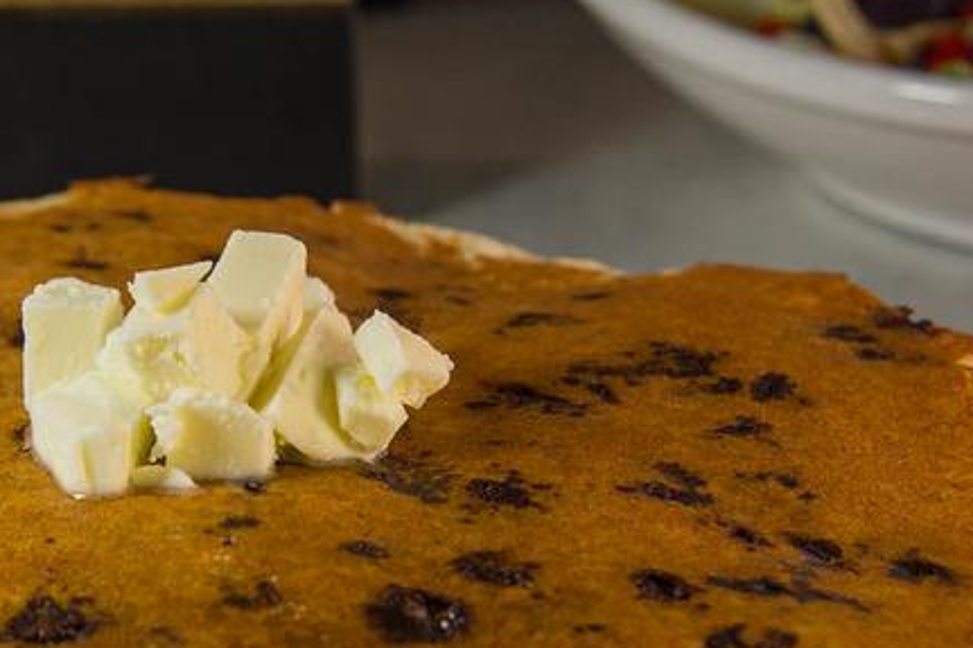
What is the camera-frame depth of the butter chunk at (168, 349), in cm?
45.0
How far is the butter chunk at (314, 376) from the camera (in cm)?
45.9
